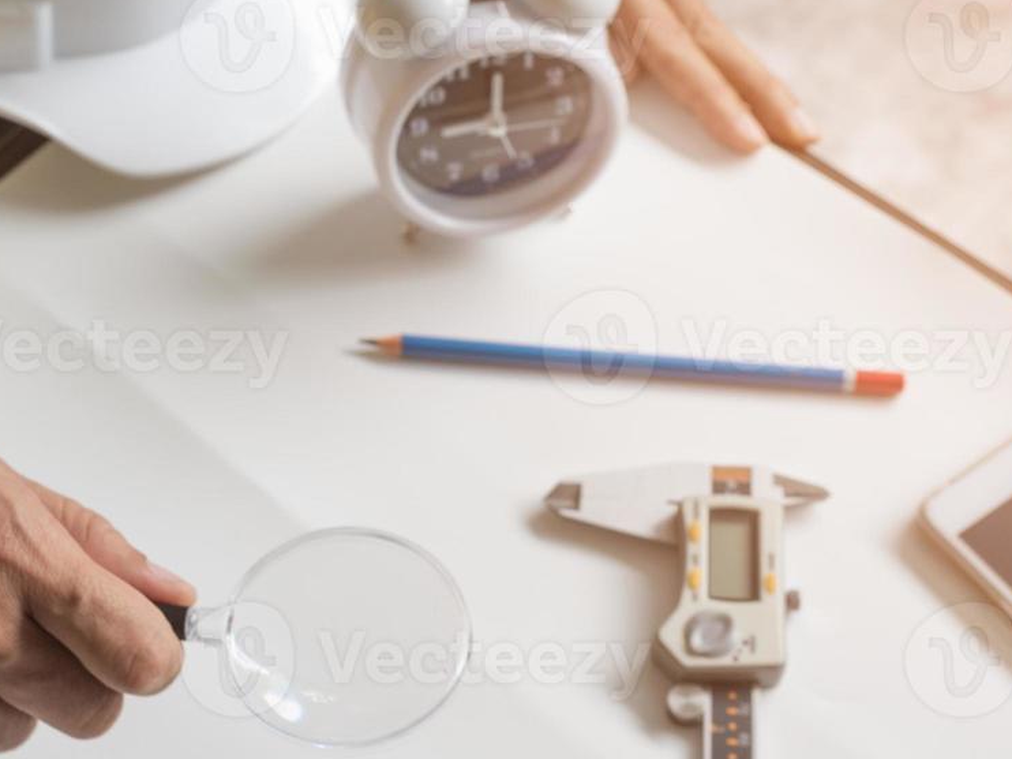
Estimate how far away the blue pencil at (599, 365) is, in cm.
85.8
